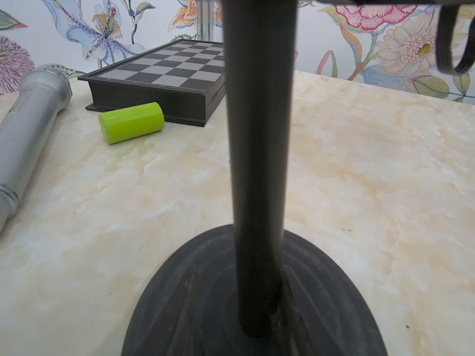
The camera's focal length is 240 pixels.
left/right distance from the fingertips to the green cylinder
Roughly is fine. 4 in to the left to line up with the green cylinder.
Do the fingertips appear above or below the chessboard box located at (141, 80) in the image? The fingertips appear below the chessboard box located at (141, 80) in the image.
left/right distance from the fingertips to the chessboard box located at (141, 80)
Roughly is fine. 5 in to the left to line up with the chessboard box.
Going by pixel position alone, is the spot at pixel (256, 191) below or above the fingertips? The spot at pixel (256, 191) appears above the fingertips in the shot.
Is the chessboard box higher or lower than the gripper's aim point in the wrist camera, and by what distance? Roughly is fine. About 1 in up.
